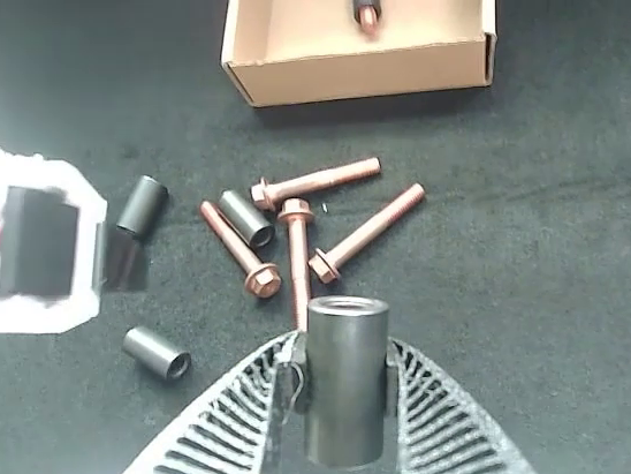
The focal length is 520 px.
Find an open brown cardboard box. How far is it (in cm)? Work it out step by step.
Pixel: (356, 70)
Edge pixels: (221, 53), (494, 53)
Size in the image = 494 - 221 = 273 px
Actual size ≈ 15.7 cm
Depth = focal length × actual size / size in the image = 520 × 15.7 / 273 = 29.9 cm
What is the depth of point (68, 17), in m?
0.443
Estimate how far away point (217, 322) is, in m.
0.312
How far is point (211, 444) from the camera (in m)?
0.092
